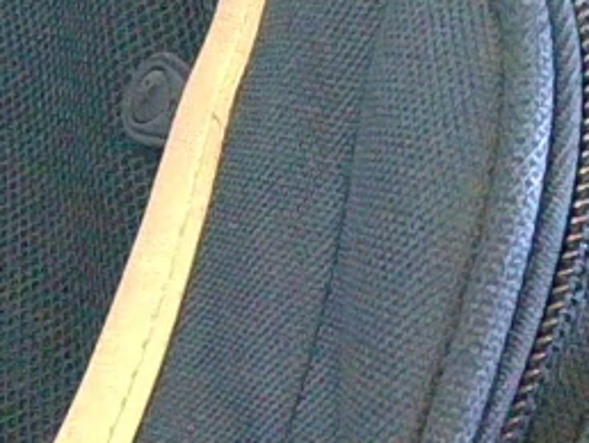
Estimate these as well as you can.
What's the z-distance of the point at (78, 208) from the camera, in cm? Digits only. 13.3
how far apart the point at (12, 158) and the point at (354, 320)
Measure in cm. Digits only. 6.6
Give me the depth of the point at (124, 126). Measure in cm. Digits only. 13.3
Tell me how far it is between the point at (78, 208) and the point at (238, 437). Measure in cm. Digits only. 4.5
